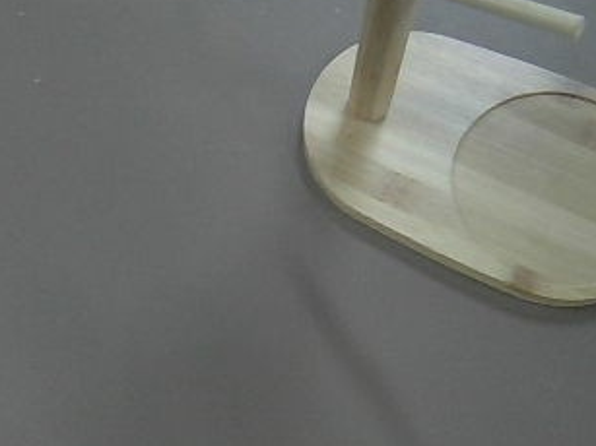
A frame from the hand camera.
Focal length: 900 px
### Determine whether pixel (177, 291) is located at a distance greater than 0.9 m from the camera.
no

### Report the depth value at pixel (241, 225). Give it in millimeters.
503 mm

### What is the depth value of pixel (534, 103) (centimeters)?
53.8 cm

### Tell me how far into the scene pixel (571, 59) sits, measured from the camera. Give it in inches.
22.1 in

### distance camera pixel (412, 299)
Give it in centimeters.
48.9 cm

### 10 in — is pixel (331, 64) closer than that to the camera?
no

